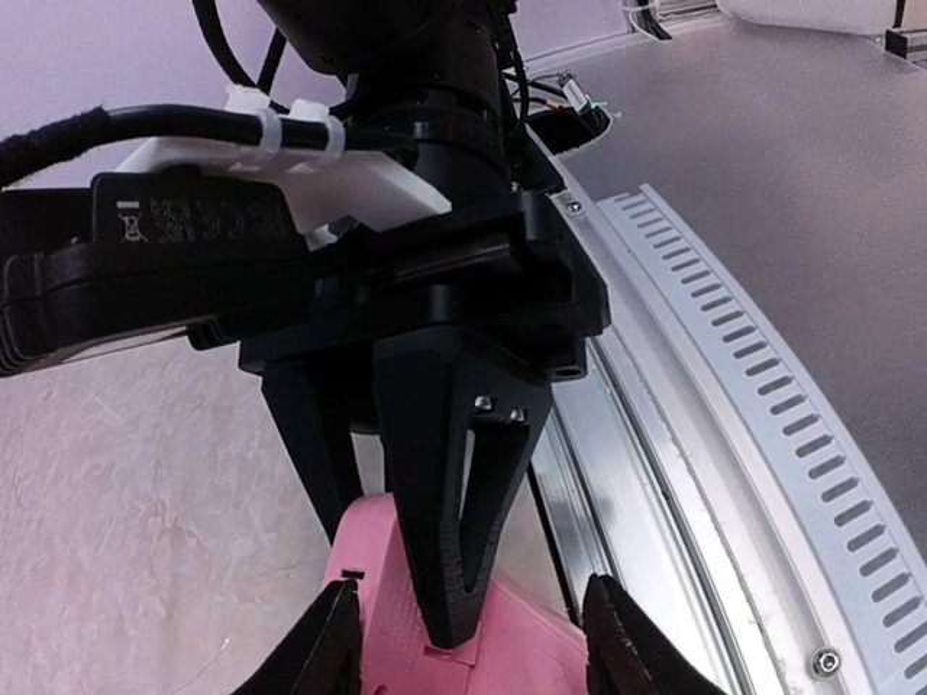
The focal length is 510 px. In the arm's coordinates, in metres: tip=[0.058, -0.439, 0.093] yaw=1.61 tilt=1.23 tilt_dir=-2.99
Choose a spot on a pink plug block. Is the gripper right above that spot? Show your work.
Pink plug block: at (526, 650)
Going straight down, the gripper lands at: (523, 639)
Error right in the picture ≈ 0.000 m
Error up in the picture ≈ -0.004 m
Picture right, in the arm's axes = (cos(yaw), sin(yaw)) = (cos(1.61), sin(1.61)) = (-0.039, 0.999)
Picture up, in the arm's axes = (-sin(yaw), cos(yaw)) = (-0.999, -0.039)
Move = error right × picture right + error up × picture up = 0.000 × (-0.039, 0.999) + (-0.004) × (-0.999, -0.039) = (0.004, 0.000) m
New position = tip + move = (0.058, -0.439) + (0.004, 0.000) = (0.062, -0.439) m
Length of the move = √(0.004² + 0.000²) = 0.004 m
Lined up (within 0.02 m)? 0.004 < 0.02, so yes
